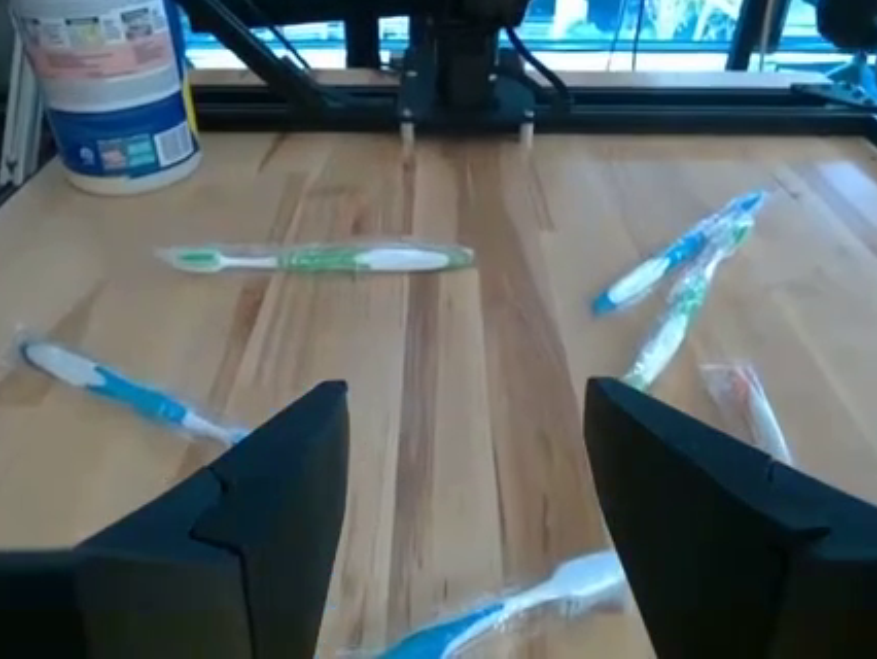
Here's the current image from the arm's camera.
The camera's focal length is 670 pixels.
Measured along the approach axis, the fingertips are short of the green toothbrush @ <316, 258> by 0.315 m.
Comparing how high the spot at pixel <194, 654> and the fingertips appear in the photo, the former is lower.
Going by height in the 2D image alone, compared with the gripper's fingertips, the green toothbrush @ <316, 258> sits higher.
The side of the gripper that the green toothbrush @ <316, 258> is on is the left.
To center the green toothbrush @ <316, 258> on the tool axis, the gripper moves 0.075 m to the left and 0.079 m down.
